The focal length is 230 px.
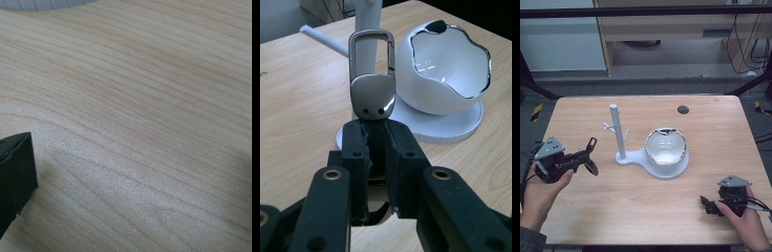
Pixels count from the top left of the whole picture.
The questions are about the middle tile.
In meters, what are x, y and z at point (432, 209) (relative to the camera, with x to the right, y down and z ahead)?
(0.013, 0.024, 0.068)

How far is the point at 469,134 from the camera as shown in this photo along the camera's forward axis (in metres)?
0.35

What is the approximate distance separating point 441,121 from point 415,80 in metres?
0.09

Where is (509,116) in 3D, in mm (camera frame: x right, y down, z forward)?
(195, -16, 399)

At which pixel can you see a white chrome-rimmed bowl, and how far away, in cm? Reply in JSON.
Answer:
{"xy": [448, 73], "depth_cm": 38.1}

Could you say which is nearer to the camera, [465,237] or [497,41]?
[465,237]

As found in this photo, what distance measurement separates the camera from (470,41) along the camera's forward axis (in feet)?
1.17

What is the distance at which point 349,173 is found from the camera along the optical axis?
0.256ft

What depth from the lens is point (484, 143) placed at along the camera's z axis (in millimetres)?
350

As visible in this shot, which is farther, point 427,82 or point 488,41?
point 488,41

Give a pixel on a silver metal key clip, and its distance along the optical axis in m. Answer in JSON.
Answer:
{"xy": [371, 79], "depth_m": 0.113}

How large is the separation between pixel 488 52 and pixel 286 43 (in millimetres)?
371

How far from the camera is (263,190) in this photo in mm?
241

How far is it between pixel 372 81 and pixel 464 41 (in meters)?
0.29

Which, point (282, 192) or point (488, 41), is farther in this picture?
point (488, 41)

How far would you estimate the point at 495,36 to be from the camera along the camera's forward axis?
593 millimetres

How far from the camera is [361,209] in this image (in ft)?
0.27

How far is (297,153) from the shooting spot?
281 mm

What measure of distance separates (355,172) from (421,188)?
0.074 feet
